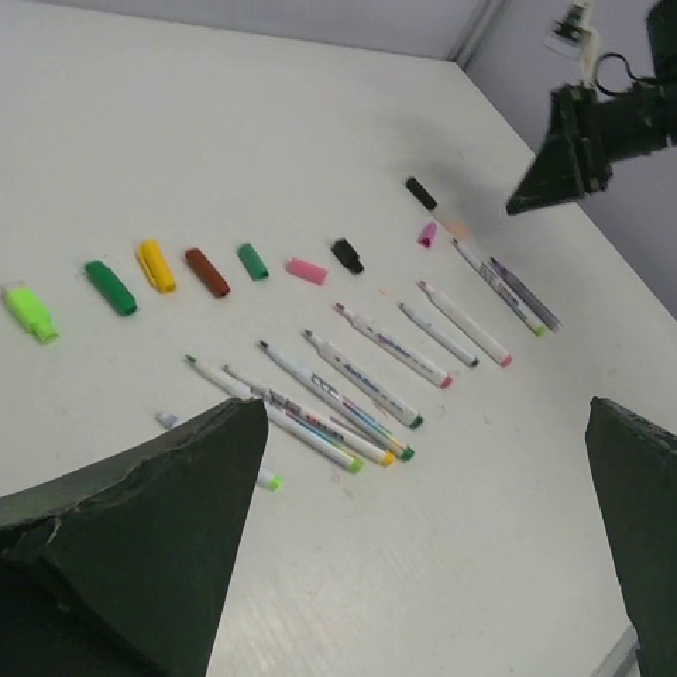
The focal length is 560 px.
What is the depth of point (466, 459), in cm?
42.6
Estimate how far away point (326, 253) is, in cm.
48.1
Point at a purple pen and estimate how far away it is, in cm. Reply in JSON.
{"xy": [508, 275], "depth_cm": 58.5}
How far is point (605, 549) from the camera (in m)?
0.443
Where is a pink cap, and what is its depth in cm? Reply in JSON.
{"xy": [313, 274], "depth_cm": 45.0}
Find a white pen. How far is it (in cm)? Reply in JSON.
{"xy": [498, 353], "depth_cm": 50.4}
